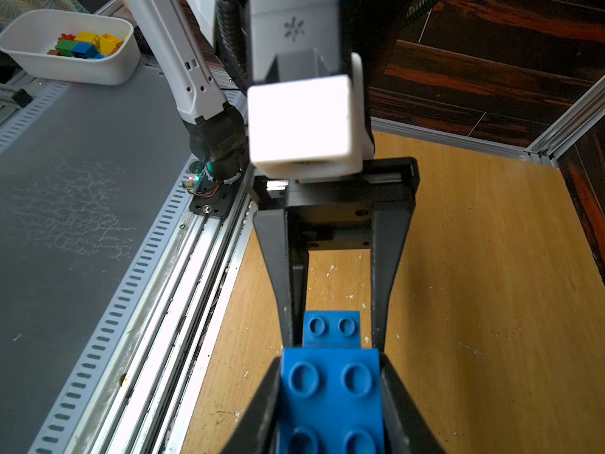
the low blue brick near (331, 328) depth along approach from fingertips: 1.0 cm
